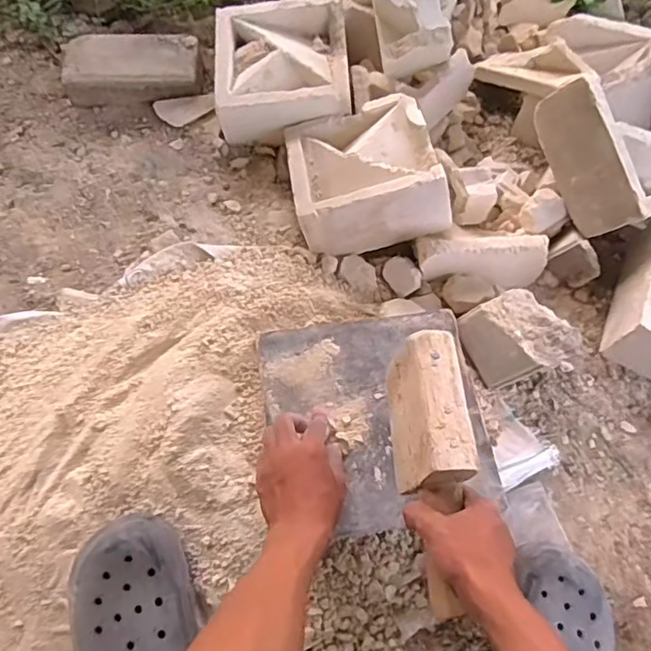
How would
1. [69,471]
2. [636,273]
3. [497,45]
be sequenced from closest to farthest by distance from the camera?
[69,471], [636,273], [497,45]

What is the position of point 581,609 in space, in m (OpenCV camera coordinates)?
(0.259, 0.287, 0.575)

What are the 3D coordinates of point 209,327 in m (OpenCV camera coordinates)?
(-0.140, 0.002, 0.684)

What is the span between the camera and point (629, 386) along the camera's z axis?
2.506 ft

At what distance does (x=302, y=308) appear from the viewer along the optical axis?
2.381ft

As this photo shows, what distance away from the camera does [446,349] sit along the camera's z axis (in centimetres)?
55.7

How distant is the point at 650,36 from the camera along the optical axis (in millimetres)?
888

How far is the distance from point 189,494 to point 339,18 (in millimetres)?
718

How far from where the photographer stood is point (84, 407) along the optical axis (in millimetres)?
638

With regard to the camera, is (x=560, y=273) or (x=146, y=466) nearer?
(x=146, y=466)

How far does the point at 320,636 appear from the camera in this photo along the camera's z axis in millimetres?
602

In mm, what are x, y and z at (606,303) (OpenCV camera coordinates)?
(402, -32, 815)

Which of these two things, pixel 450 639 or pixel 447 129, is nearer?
pixel 450 639

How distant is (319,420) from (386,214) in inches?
11.72

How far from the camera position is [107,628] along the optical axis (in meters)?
0.52

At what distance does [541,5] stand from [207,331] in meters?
0.83

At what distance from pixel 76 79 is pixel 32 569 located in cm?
70.1

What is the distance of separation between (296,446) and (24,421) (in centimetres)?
32.4

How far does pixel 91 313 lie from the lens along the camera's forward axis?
2.393 feet

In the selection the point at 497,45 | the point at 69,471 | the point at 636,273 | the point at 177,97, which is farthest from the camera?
the point at 497,45

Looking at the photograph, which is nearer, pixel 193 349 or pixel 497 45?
pixel 193 349

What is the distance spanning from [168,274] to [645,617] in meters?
0.70

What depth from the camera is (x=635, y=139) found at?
728mm
